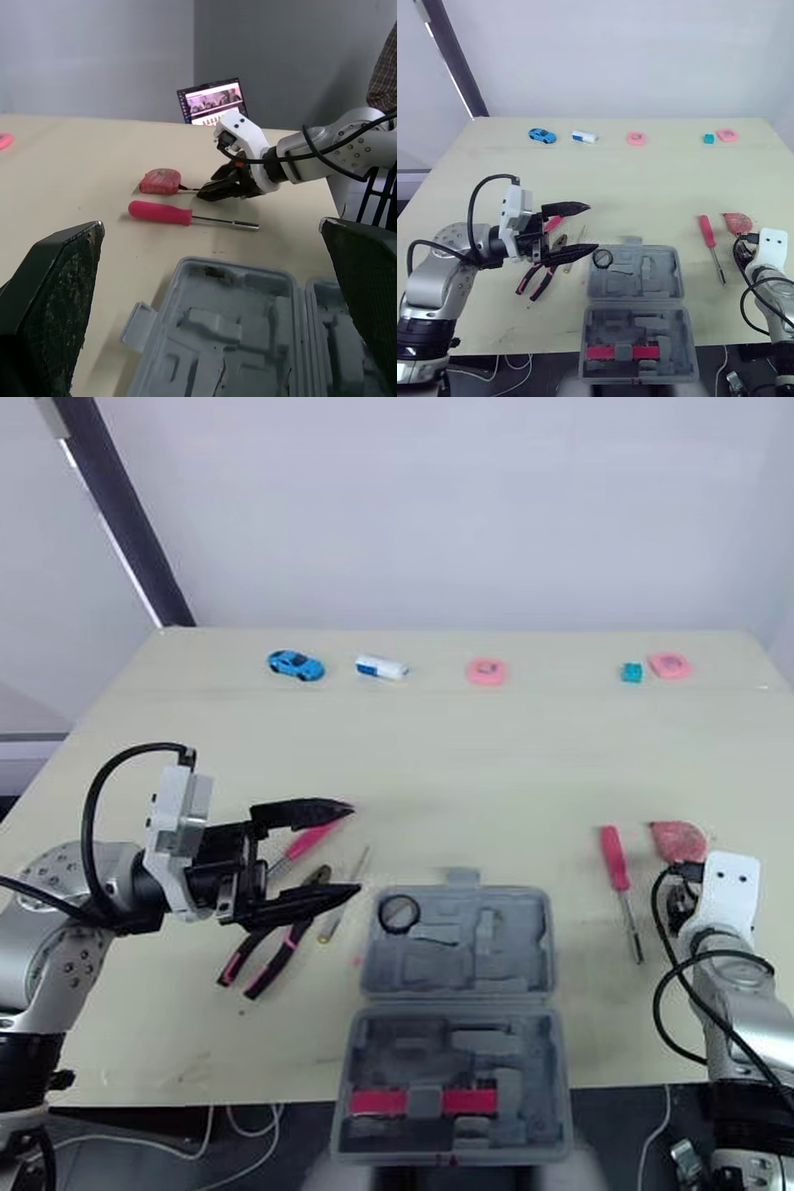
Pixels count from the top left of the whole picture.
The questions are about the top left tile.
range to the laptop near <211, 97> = 1.039 m
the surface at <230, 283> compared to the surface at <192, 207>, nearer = The surface at <230, 283>
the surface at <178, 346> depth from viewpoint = 0.260 m
